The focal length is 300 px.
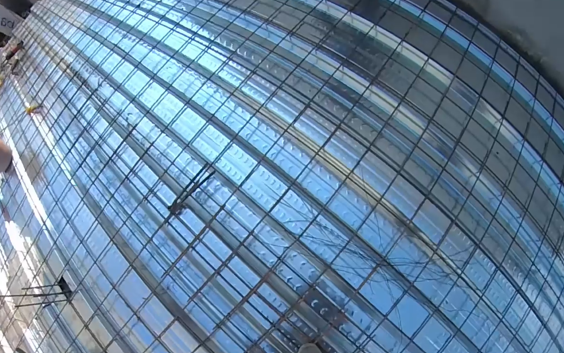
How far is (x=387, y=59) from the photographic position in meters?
1.245

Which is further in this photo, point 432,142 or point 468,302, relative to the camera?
point 432,142

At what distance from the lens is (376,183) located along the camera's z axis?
3.611ft

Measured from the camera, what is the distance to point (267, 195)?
44.59 inches

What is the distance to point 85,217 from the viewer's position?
1.198 metres

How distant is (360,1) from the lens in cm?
133.4

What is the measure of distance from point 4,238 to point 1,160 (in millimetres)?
521

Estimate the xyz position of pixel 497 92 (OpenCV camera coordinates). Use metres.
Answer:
(1.052, -0.400, 1.111)

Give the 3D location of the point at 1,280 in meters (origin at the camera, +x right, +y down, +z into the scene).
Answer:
(-1.733, 0.657, 1.167)

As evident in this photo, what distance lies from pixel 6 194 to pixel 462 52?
2819 millimetres

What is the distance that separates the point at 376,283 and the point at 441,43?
1143 mm

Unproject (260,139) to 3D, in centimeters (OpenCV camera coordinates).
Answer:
(-8.8, -15.3, 122.3)

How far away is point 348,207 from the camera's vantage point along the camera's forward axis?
1113 millimetres

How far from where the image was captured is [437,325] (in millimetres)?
920

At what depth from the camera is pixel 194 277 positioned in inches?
43.46

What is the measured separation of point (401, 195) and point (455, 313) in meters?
0.519

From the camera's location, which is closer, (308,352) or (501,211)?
(308,352)

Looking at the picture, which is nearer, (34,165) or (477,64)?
(477,64)

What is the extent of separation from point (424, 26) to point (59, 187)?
2.079m

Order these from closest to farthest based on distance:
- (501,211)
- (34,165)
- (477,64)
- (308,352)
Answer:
1. (308,352)
2. (501,211)
3. (477,64)
4. (34,165)

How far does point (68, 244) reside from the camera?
1203 mm

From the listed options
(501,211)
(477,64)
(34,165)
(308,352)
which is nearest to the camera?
(308,352)

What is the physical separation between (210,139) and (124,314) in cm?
87.3
